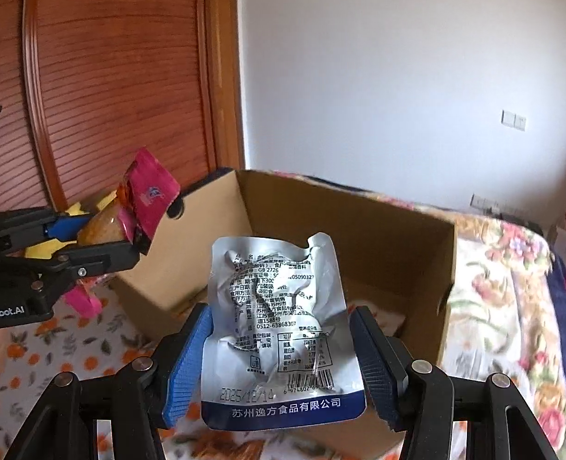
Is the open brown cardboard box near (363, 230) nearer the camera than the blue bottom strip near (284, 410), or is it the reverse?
blue bottom strip

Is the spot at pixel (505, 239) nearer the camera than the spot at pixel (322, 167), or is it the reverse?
spot at pixel (505, 239)

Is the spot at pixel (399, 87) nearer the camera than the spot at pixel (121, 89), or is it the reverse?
spot at pixel (121, 89)

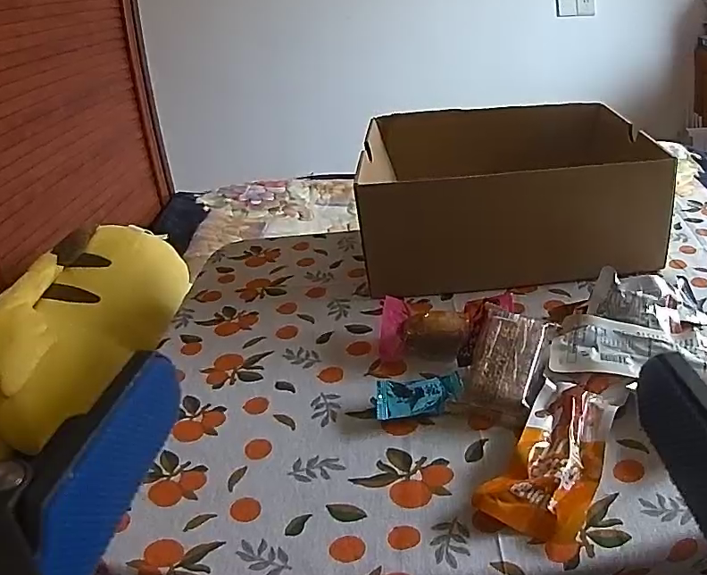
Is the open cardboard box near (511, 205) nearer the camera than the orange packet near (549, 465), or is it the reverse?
orange packet

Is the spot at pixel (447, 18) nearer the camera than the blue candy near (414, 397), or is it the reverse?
blue candy near (414, 397)

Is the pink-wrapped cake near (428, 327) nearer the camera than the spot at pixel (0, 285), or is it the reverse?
pink-wrapped cake near (428, 327)

